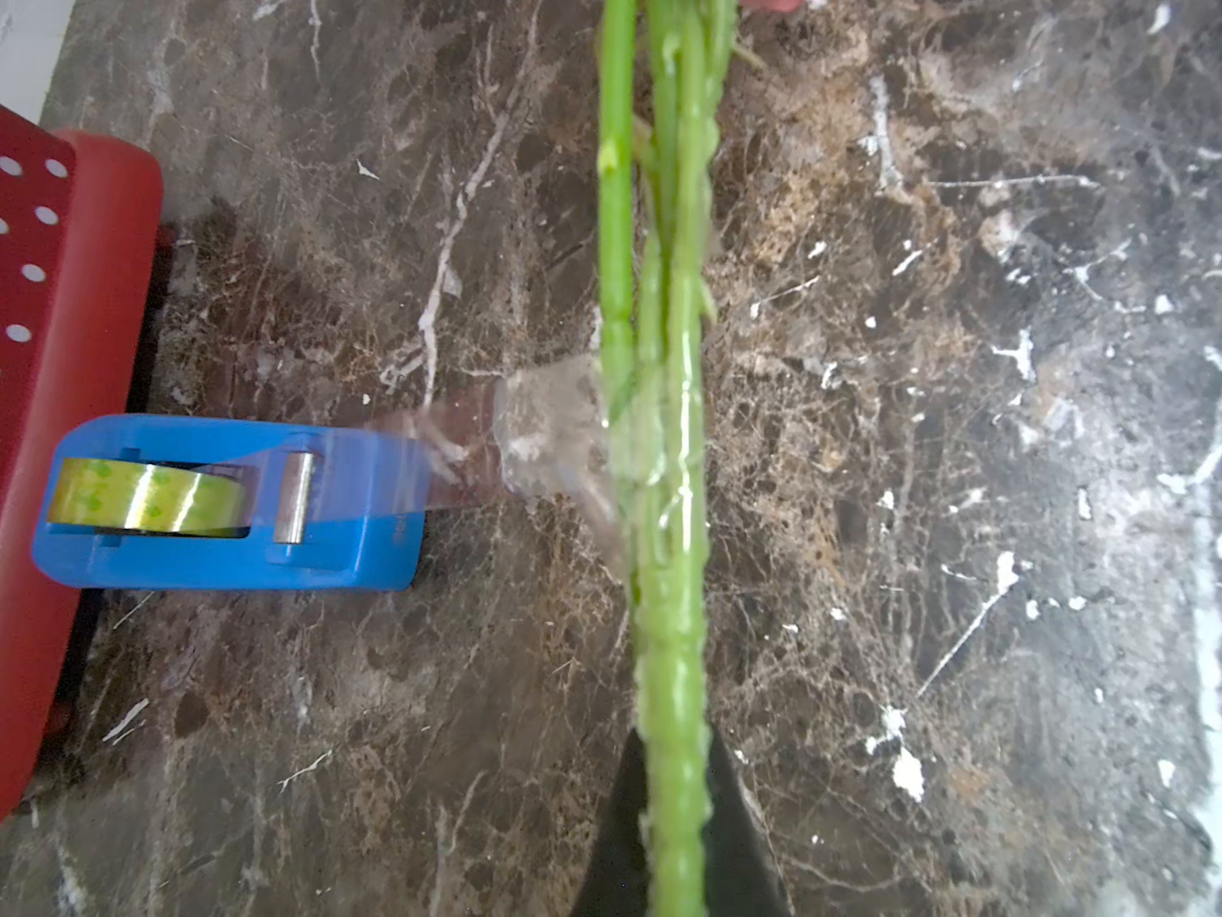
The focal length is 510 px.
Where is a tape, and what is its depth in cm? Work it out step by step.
Pixel: (111, 494)
Endpoints: (144, 530), (149, 464)
Size in the image = √((149 − 144)² + (530 − 464)²) = 66 px
Physical size ≈ 1.9 cm
Depth = focal length × physical size ÷ size in the image = 510 × 1.9 ÷ 66 = 14.7 cm
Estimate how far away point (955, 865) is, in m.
0.13
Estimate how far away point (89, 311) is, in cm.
21.4
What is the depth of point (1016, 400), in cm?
14.5
